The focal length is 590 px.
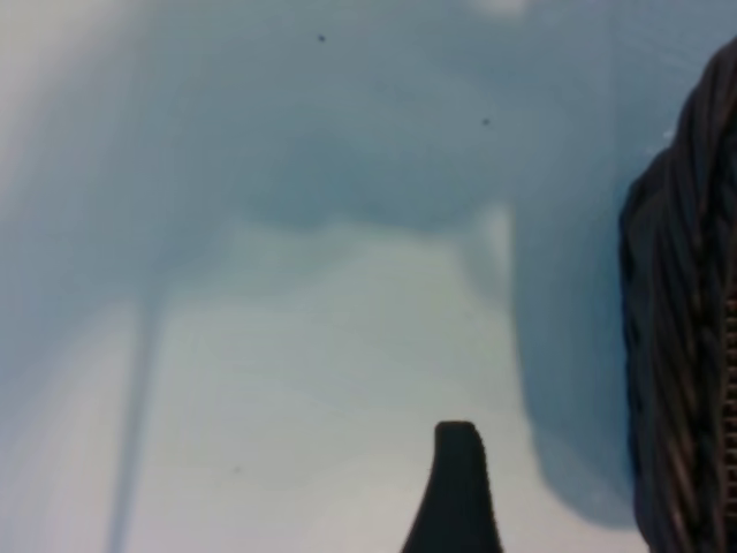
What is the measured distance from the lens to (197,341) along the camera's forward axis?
18.3cm

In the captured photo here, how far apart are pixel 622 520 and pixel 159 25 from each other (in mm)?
208

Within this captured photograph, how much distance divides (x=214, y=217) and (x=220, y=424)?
2.53 inches

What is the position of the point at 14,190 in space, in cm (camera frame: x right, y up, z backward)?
(-10.7, 2.1, -17.7)

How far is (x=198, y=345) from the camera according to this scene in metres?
0.183

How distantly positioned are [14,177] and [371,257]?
0.354ft

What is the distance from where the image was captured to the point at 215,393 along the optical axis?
7.28 inches

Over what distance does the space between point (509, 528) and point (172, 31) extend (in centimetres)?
18.3

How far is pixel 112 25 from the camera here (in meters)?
0.174

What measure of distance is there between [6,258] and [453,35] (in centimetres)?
14.8

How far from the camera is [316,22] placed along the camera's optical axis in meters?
0.175

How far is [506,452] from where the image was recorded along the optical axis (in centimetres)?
18.8

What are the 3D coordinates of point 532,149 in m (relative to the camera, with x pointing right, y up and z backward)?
(0.047, 0.034, -0.180)

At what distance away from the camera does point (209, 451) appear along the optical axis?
0.186m

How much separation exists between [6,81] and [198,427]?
0.117 m

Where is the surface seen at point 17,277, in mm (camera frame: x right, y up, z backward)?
(-107, -5, -180)

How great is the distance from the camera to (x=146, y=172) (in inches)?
7.02

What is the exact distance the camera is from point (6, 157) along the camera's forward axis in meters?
0.176
